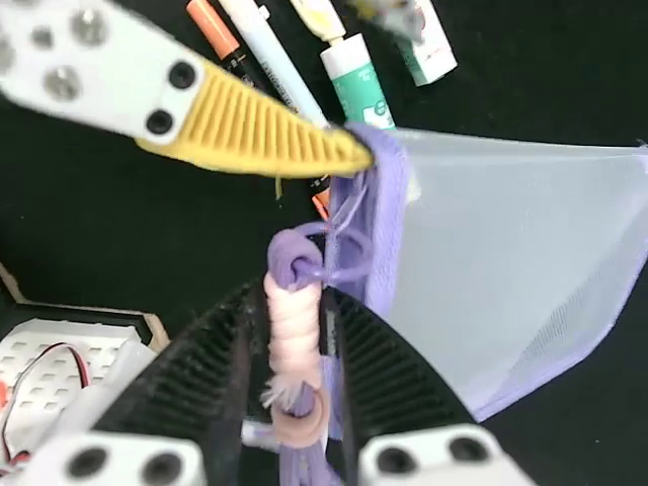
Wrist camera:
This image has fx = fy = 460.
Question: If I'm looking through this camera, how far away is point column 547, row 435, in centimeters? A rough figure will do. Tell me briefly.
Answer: I'd estimate 30 cm.

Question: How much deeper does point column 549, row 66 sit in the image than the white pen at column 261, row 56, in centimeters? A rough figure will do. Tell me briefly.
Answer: Just about 4 cm.

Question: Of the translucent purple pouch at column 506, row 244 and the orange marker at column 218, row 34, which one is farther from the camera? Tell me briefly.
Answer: It would be the translucent purple pouch.

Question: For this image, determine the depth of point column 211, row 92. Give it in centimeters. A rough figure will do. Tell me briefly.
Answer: 11 cm, roughly.

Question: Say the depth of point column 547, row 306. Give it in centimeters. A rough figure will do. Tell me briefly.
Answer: The camera is 27 cm from point column 547, row 306.

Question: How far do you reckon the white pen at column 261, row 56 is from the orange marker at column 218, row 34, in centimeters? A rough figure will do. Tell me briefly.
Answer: Roughly 2 cm.

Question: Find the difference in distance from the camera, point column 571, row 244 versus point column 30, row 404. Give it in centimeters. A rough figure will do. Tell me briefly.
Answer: By about 4 cm.

